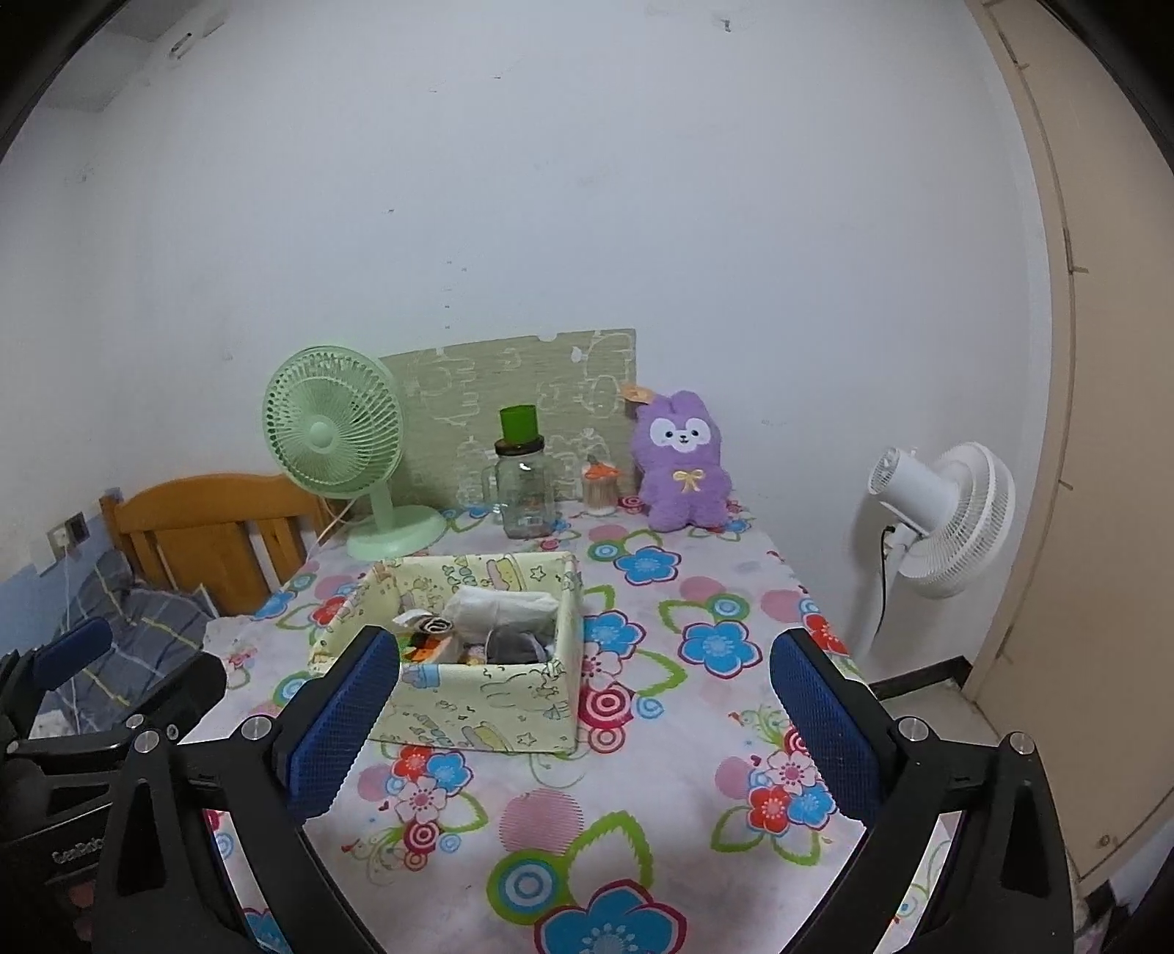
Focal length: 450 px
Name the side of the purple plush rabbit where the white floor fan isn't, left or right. left
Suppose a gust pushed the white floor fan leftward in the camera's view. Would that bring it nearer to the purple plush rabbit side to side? yes
